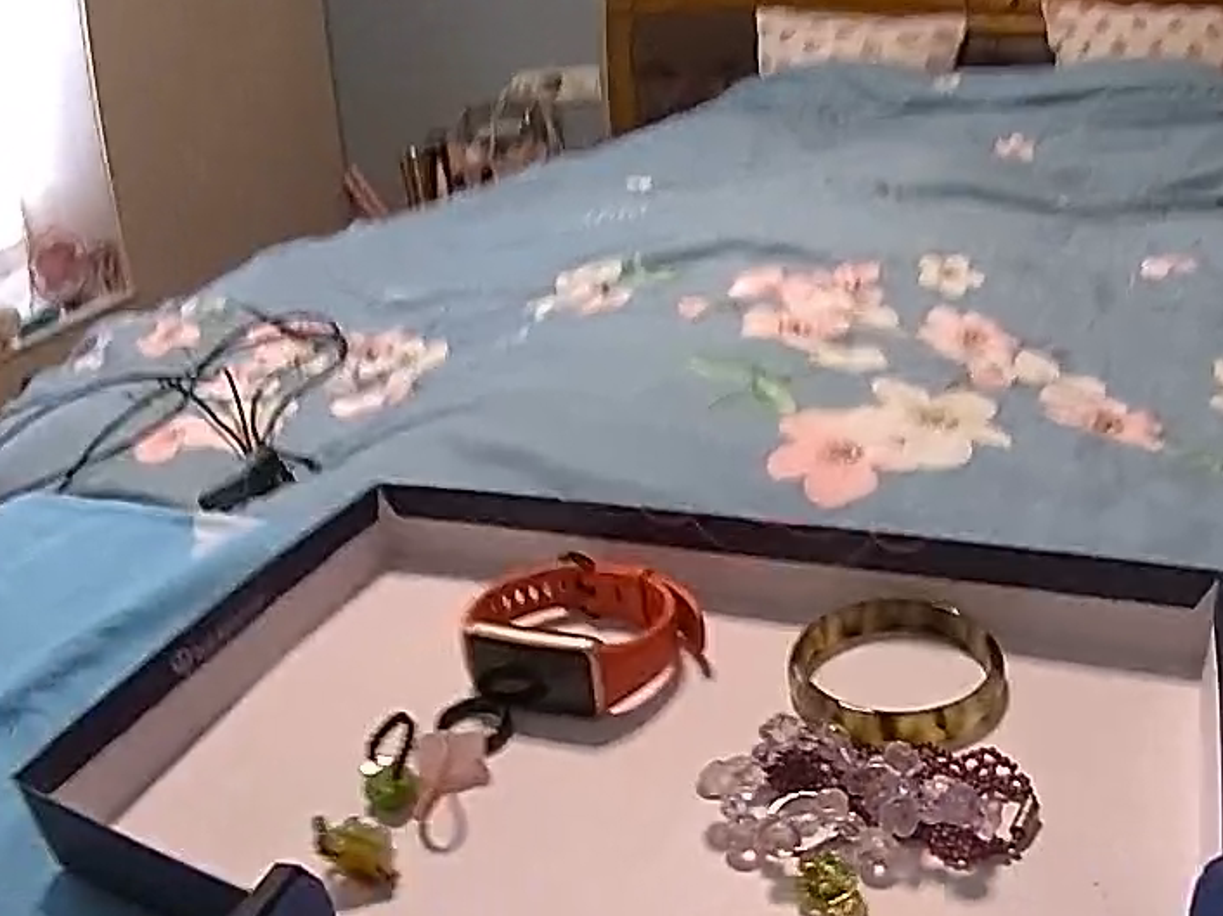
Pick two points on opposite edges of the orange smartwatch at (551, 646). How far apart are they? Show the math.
Actual size ≈ 7.0 cm
Edges: (470, 676), (691, 596)
Apparent size = √((691 − 470)² + (676 − 596)²) = 235 px
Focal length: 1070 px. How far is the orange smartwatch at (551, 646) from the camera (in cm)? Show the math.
Distance from the camera = focal length × actual size ÷ apparent size = 1070 × 7.0 ÷ 235 = 31.9 cm
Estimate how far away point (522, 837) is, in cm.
26.2
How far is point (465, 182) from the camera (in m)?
2.404
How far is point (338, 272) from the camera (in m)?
1.206
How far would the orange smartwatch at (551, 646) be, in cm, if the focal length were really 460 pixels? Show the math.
Distance from the camera = focal length × actual size ÷ apparent size = 460 × 7.0 ÷ 235 = 13.7 cm
